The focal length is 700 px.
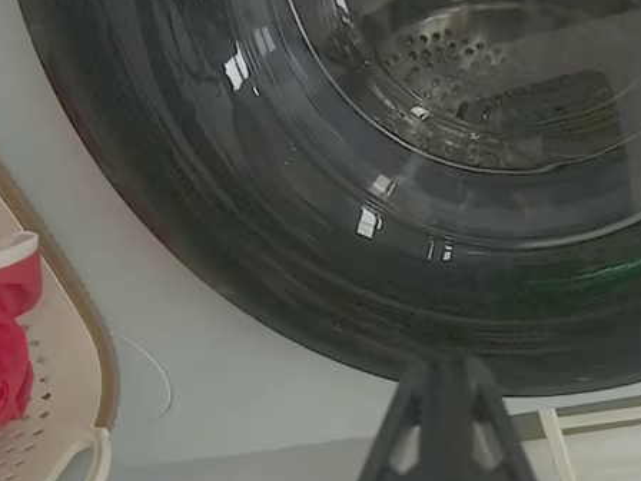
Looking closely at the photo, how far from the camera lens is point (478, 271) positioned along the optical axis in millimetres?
427

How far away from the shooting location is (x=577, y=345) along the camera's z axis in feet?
1.30

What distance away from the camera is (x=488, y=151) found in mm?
422

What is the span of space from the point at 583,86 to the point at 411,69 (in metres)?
0.10

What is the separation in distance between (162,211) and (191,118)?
0.06 meters

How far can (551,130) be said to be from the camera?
404mm

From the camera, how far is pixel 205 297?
0.48m

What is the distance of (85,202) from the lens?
18.02 inches

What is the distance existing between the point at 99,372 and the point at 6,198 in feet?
0.41

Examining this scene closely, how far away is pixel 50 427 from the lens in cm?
48.0

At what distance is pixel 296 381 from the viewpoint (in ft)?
1.63

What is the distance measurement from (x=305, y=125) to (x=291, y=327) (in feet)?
0.40

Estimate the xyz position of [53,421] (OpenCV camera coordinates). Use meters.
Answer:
(-0.170, 0.118, 0.482)

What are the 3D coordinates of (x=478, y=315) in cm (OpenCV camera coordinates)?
(9.6, 4.7, 41.6)

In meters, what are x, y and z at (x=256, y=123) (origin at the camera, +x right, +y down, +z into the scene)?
(-0.035, -0.067, 0.423)

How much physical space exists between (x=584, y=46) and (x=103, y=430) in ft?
1.25

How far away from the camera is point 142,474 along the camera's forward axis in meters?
0.58

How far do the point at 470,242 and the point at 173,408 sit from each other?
0.841ft
